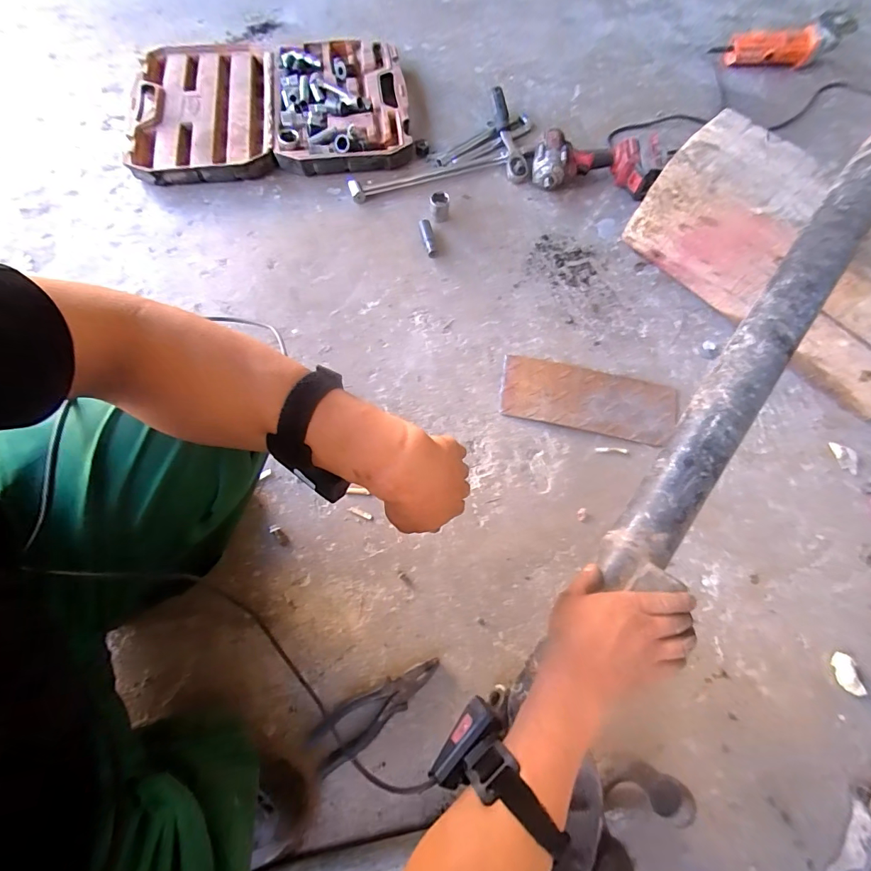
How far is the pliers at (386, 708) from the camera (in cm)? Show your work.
Edges: (316, 772), (436, 658)
Real size parallel to the image plane: about 21.9 cm
Size in the image = sqrt((436 - 316)^2 + (772 - 658)^2) = 166 px
Focal length: about 420 px
Distance from the camera = focal length * real size / size in the image = 420 * 21.9 / 166 = 55.4 cm
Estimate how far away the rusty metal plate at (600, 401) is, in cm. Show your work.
Edges: (502, 382), (677, 419)
Real size parallel to the image plane: about 31.2 cm
Size in the image = sqrt((677 - 502)^2 + (419 - 382)^2) = 179 px
Distance from the camera = focal length * real size / size in the image = 420 * 31.2 / 179 = 73.2 cm
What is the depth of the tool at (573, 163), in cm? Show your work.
Edges: (525, 156), (663, 164)
Real size parallel to the image plane: about 29.2 cm
Size in the image = sqrt((663 - 525)^2 + (164 - 156)^2) = 138 px
Distance from the camera = focal length * real size / size in the image = 420 * 29.2 / 138 = 88.9 cm
